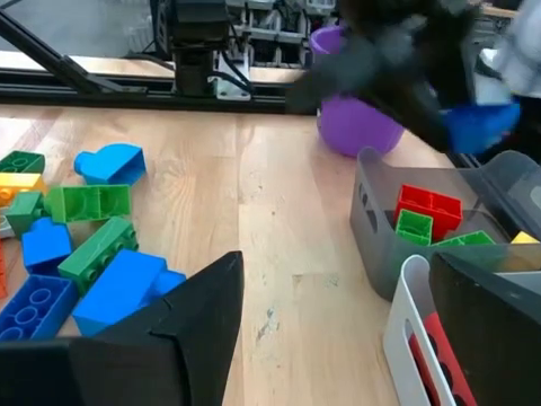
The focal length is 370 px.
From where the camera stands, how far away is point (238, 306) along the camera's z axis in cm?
10.0

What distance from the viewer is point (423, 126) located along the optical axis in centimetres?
22.9

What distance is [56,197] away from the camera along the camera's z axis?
32.0cm

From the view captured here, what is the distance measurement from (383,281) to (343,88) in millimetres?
185

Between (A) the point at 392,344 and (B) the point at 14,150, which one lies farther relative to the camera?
(B) the point at 14,150

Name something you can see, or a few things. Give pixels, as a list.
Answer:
- brick [481,122]

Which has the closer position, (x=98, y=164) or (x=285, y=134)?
(x=98, y=164)

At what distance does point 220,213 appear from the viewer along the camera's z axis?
1.265ft

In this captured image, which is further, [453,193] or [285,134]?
[285,134]

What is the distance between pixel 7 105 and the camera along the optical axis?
1.714ft

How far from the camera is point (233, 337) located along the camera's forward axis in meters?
0.096

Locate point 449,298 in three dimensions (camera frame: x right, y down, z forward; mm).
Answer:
(46, 24, 90)

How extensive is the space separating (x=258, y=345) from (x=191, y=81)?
0.392 m

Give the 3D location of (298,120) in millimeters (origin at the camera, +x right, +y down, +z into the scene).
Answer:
(43, -125, 553)

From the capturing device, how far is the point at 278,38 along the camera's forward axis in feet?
6.886

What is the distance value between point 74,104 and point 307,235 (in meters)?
0.384

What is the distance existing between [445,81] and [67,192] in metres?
0.311

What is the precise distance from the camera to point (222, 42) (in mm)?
511
